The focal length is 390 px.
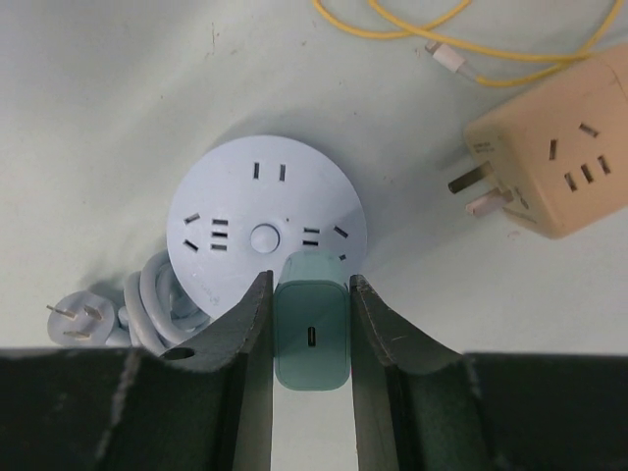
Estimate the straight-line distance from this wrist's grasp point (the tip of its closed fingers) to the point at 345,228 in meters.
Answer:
0.045

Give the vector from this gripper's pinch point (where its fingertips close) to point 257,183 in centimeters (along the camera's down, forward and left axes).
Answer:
(-4.3, 3.5, 2.8)

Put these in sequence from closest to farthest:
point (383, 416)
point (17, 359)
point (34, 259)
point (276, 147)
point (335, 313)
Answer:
point (17, 359) → point (383, 416) → point (335, 313) → point (276, 147) → point (34, 259)

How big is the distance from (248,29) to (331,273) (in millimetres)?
143

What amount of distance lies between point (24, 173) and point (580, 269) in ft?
1.070

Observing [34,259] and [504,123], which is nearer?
[504,123]

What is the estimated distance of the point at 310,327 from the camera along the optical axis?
0.132m

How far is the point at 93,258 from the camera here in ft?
0.777

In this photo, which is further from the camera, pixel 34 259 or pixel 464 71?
pixel 34 259

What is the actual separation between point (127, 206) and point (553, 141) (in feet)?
0.722

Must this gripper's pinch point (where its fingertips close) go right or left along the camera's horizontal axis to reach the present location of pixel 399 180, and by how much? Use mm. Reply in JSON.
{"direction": "right", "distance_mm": 45}

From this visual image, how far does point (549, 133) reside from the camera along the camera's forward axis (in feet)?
0.464

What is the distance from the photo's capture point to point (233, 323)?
9.5 centimetres

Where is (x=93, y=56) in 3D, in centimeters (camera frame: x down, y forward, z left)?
(-10.2, 21.3, 12.6)

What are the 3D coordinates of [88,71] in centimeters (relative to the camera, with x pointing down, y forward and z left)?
(-9.5, 21.4, 13.0)

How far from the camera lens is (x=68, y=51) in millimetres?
214

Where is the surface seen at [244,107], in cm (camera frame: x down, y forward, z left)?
(-7.1, 20.8, 4.0)

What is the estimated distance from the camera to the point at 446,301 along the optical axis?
21.6 cm

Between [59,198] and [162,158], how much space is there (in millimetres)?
73

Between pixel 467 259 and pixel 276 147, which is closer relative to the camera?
pixel 276 147

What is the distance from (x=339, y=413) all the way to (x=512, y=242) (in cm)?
14.4

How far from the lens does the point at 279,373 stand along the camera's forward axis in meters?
0.134

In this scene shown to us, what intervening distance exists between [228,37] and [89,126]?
3.79 inches

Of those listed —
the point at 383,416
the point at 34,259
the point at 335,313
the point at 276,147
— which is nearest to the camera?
the point at 383,416

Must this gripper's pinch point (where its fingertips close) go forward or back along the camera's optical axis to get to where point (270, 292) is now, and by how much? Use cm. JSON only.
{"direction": "back", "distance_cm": 2.7}

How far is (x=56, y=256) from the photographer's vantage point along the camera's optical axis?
24.0cm

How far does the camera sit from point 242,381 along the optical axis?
2.72 inches
